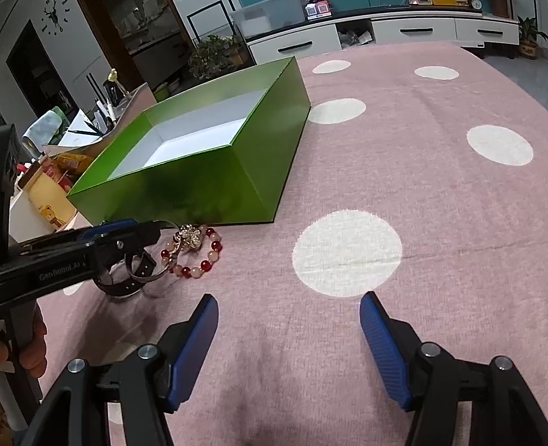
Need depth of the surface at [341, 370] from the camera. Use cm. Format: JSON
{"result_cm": 12.2}
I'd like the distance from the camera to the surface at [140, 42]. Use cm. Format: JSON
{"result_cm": 299.3}
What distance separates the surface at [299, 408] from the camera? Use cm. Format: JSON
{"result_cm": 11.6}
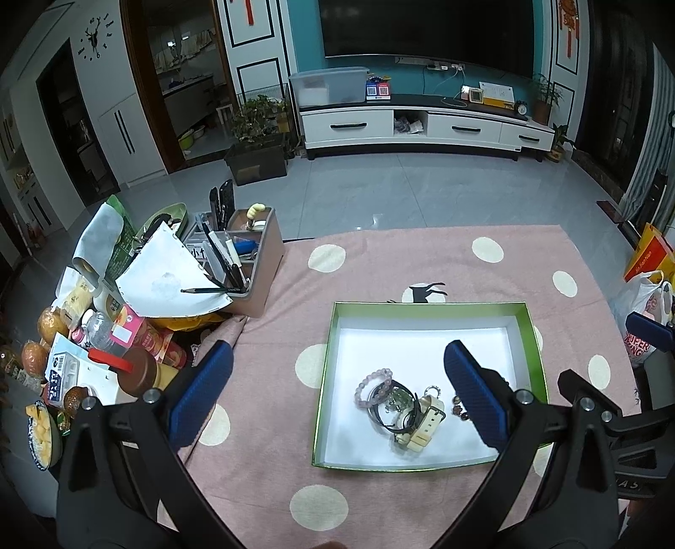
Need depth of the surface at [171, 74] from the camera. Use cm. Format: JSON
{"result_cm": 227.9}
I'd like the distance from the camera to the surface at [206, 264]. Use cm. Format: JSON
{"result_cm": 38.2}
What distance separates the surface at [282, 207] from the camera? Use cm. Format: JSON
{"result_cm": 138.6}
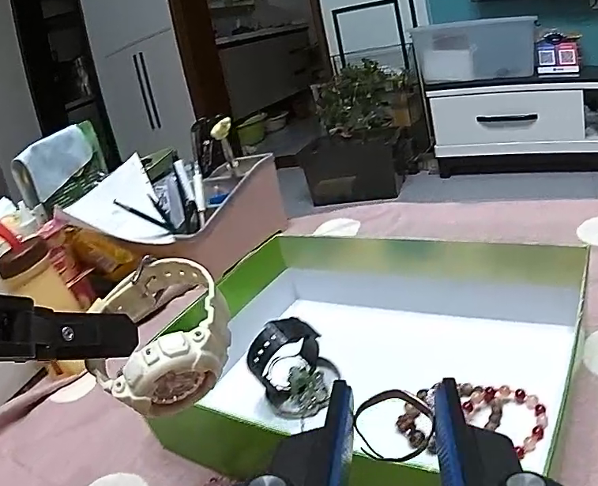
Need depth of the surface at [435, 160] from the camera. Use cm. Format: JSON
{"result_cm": 199.0}
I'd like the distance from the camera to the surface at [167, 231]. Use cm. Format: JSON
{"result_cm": 56.7}
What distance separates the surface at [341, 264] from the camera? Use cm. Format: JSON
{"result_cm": 42.5}
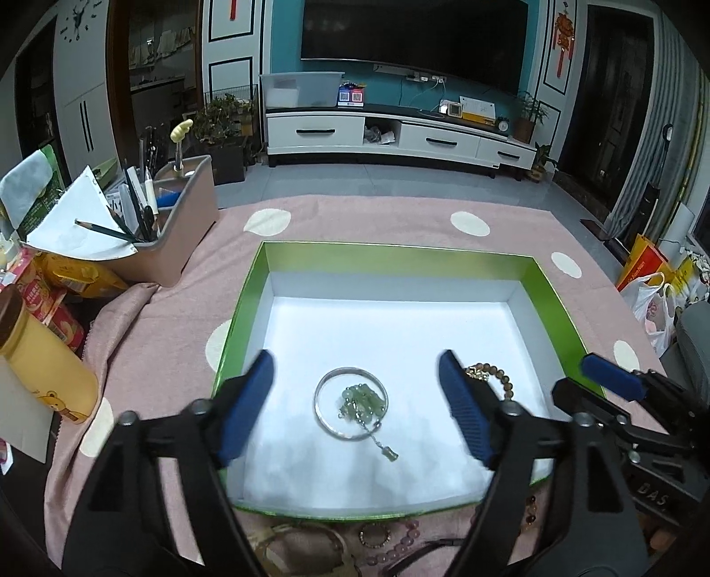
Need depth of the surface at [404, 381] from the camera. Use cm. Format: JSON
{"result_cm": 22.3}
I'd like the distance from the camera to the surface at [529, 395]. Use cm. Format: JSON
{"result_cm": 20.8}
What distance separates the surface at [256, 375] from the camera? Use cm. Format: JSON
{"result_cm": 9.1}
